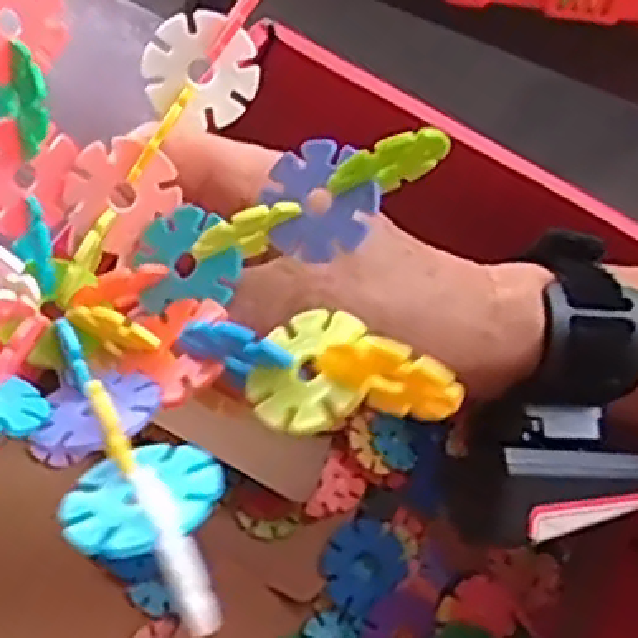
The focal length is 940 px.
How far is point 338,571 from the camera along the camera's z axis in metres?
0.442

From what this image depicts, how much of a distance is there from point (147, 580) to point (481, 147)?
24.0 cm

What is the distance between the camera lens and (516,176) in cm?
37.1

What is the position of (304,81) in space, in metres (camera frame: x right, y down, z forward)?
(-0.006, -0.092, 0.357)

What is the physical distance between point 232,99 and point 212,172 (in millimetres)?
23

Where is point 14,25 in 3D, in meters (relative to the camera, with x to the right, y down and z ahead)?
(-0.080, -0.077, 0.236)

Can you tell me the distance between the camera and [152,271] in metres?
0.252

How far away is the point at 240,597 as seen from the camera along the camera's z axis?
429 millimetres

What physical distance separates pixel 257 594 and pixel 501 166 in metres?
0.218

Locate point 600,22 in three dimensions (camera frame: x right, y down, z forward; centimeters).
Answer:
(26.7, -28.4, 89.5)

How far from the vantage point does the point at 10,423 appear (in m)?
0.212

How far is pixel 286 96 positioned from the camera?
364mm

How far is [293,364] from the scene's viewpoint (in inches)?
8.70

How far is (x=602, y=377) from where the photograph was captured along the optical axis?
30.3cm

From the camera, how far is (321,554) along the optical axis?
17.44 inches

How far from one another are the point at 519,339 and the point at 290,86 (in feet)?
0.464
